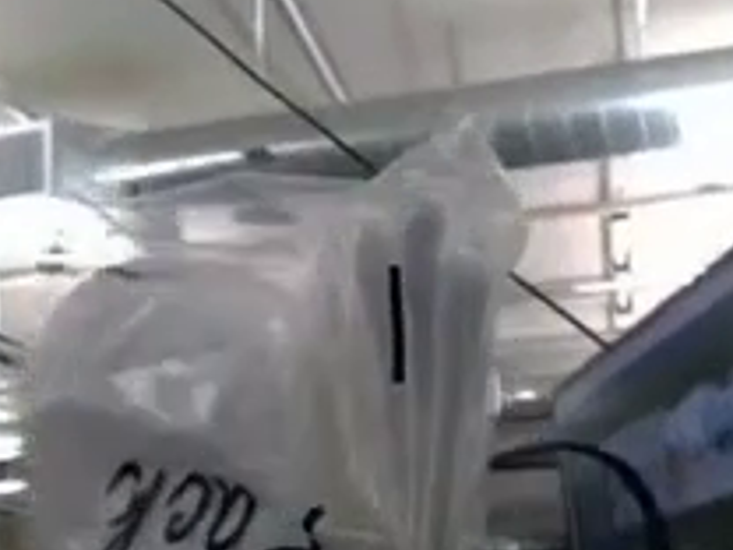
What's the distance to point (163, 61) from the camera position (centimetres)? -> 362.5
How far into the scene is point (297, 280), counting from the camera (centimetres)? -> 12.8
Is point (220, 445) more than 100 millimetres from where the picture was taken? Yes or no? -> yes
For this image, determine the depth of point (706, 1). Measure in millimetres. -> 3505
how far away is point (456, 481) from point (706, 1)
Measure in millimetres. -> 3627
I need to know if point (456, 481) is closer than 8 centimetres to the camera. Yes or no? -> no
